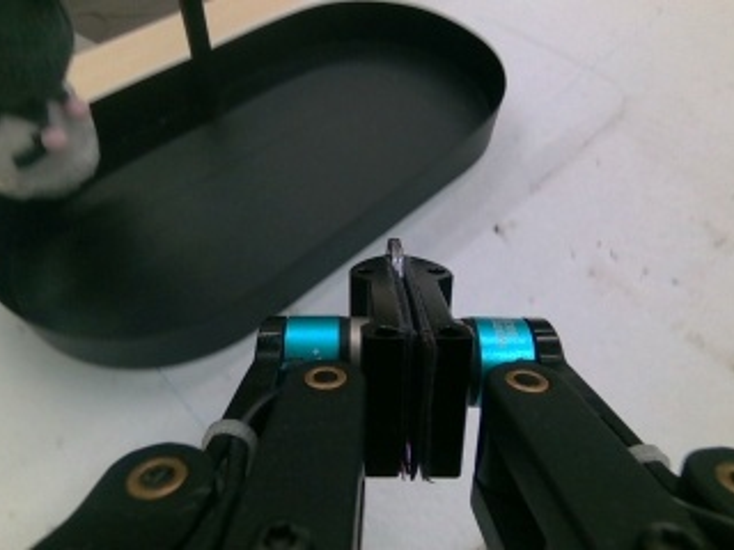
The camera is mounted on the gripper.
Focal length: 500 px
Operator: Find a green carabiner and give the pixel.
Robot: no green carabiner in this image
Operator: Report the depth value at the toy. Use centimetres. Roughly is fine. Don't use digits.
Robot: nineteen centimetres
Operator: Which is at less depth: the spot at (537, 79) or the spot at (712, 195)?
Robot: the spot at (712, 195)
